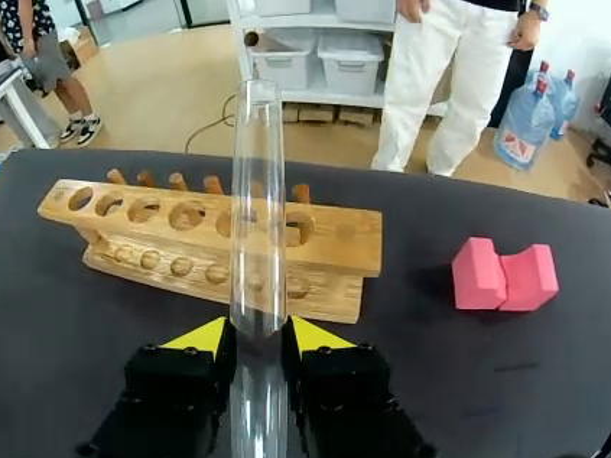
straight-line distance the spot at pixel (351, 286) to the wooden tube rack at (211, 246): 4 inches.
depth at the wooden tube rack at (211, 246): 6 inches.
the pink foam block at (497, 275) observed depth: 7 inches.
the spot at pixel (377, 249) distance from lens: 6 inches.
